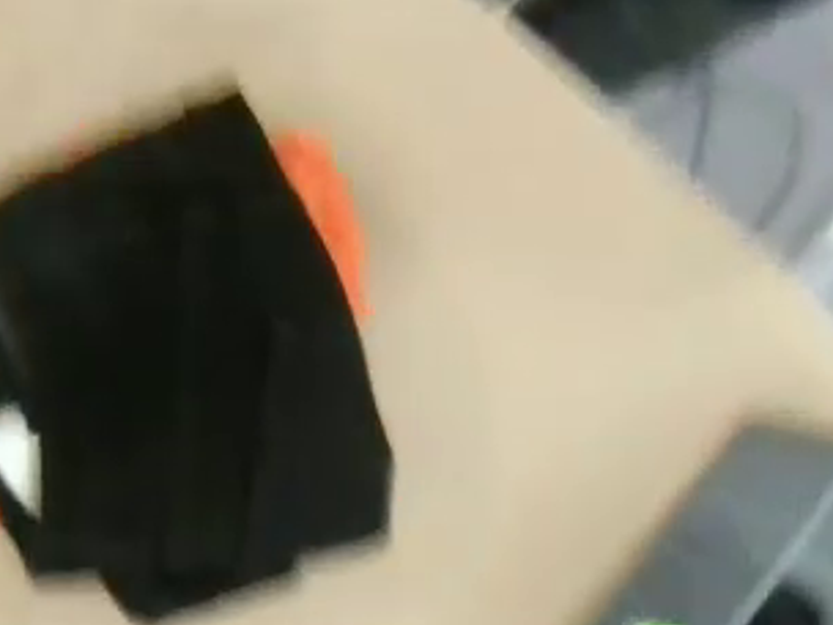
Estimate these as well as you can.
| the black cloth garment seen at (146, 297)_width | 14.1 cm |
| depth reading for the black cloth garment seen at (146, 297) | 37.9 cm |
